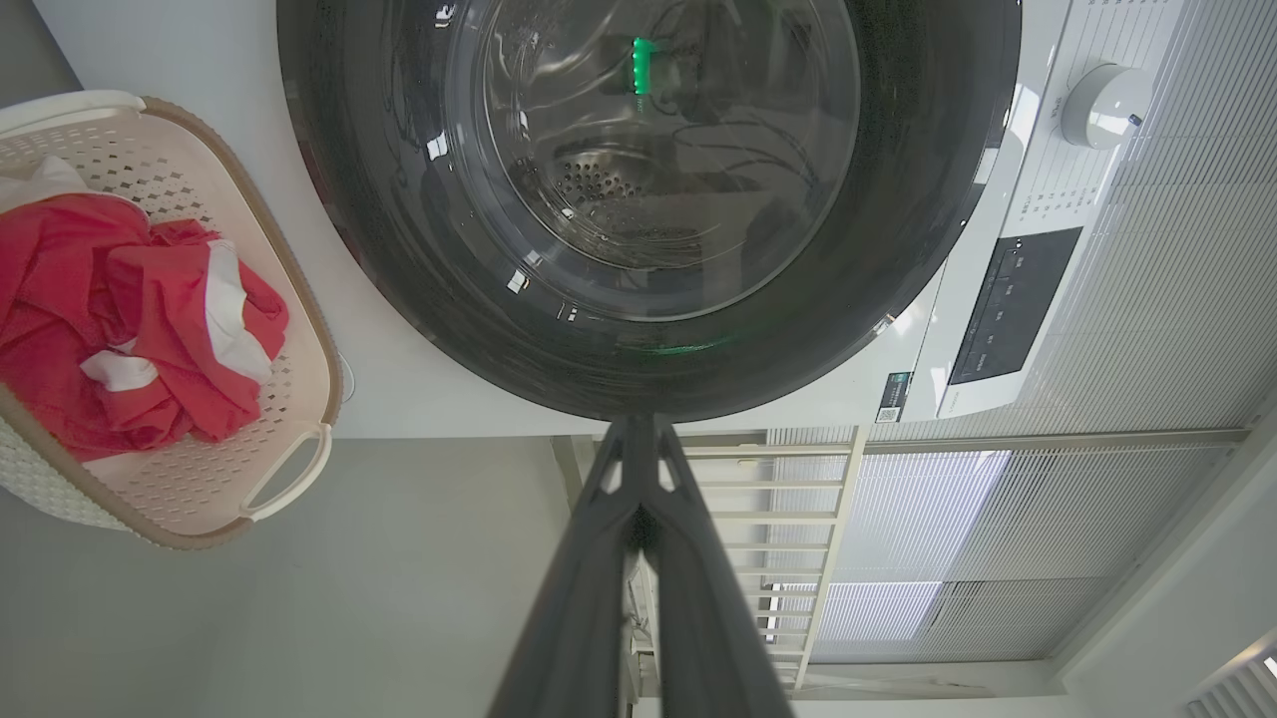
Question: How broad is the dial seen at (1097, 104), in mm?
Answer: Something like 55 millimetres.

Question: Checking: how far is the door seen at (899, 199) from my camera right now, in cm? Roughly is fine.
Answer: Somewhere near 35 centimetres.

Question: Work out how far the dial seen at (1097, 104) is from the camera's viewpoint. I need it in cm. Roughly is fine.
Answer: I'd estimate 33 centimetres.

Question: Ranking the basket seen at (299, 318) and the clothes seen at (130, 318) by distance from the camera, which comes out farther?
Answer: I think the basket.

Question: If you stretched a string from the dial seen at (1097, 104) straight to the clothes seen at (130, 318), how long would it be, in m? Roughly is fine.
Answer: My estimate is 0.70 metres.

